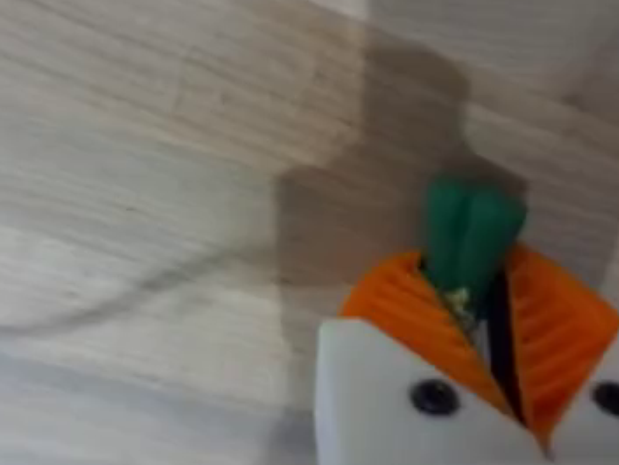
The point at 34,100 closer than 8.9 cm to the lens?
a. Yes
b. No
b
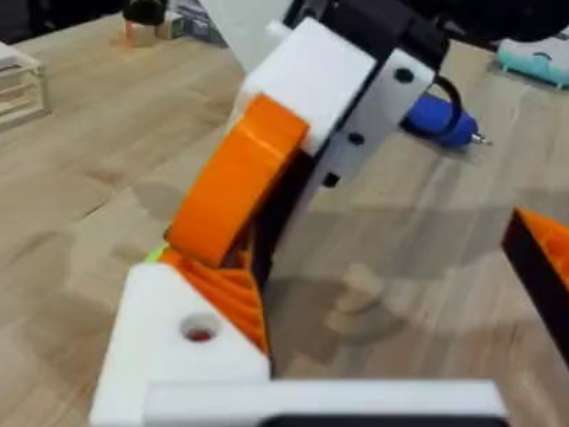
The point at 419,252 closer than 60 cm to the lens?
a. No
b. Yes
b
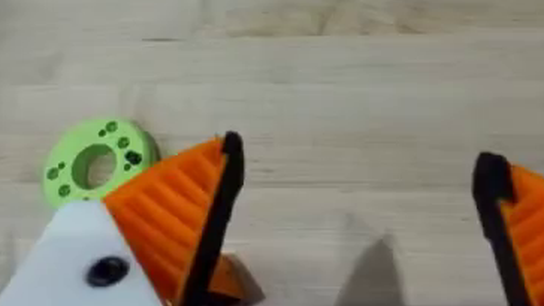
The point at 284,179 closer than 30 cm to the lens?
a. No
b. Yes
a
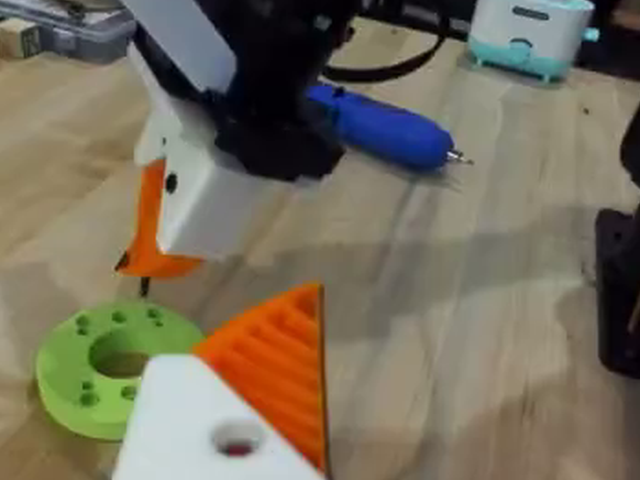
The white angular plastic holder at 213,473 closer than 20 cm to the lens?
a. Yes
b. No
a
